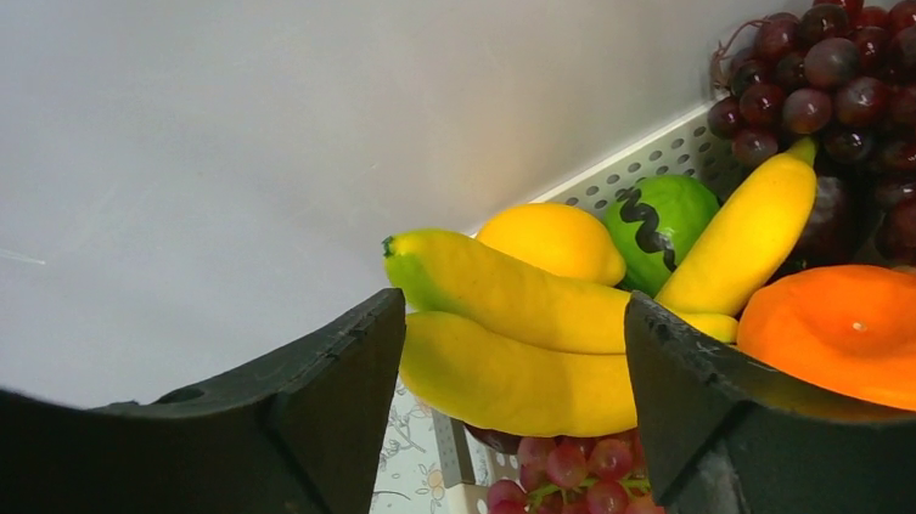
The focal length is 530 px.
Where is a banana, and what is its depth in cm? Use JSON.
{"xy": [742, 246], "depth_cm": 23.0}
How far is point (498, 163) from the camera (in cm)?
30.3
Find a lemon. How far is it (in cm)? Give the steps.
Location: (546, 233)
Endpoints: (496, 214), (624, 263)
Size in pixels = sqrt((624 - 496)^2 + (263 - 214)^2) = 137 px
Actual size: about 7.6 cm
Depth = focal length * actual size / size in pixels = 530 * 7.6 / 137 = 29.4 cm
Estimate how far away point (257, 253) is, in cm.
30.9
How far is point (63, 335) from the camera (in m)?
0.319
